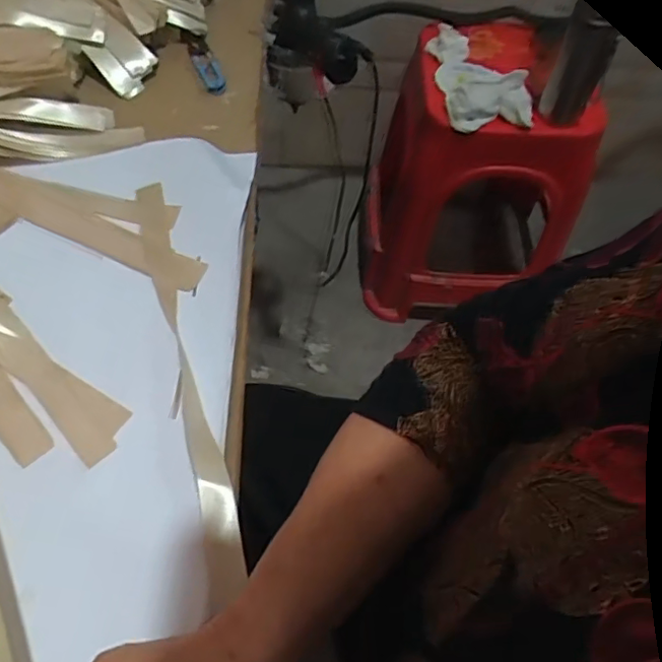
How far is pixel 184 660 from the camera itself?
0.939 ft

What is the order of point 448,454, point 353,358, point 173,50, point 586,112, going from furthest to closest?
point 353,358 > point 586,112 > point 173,50 > point 448,454

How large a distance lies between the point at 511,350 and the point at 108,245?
36.9cm

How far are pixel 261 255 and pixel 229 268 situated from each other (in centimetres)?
121.8

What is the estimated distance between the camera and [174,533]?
0.394m

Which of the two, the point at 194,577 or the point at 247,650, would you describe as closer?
the point at 247,650

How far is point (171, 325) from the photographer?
19.32 inches

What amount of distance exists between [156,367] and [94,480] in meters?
0.096

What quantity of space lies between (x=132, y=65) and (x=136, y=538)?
19.86 inches

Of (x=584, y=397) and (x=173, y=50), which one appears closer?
(x=584, y=397)

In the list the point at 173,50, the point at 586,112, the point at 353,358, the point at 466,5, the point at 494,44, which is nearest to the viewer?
the point at 173,50

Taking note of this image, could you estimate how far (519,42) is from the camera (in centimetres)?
116.5

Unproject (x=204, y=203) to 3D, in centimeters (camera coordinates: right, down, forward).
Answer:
(-11.3, -11.4, 54.3)

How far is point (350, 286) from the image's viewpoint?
1.366 metres

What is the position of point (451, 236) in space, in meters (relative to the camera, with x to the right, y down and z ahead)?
(0.286, -0.226, 1.444)

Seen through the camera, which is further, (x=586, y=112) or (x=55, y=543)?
(x=586, y=112)

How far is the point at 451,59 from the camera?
1091mm

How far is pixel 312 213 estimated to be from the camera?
1.677m

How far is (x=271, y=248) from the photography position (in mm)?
1716

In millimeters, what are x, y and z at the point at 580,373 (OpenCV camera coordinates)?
(125, 21, 304)

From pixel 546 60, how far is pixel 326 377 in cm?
72.7

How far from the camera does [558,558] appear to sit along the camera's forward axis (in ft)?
0.828

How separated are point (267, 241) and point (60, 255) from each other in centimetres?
119.3
